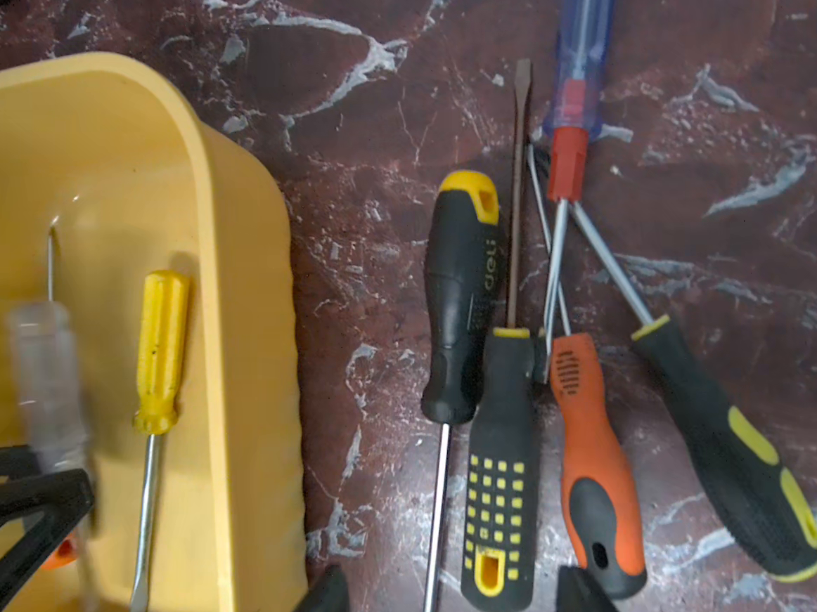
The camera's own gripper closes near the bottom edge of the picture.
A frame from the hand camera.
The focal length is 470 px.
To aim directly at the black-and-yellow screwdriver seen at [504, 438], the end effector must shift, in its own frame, down.
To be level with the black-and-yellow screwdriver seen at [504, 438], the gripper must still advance 7.0 cm.
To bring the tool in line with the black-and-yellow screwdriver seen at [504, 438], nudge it right.
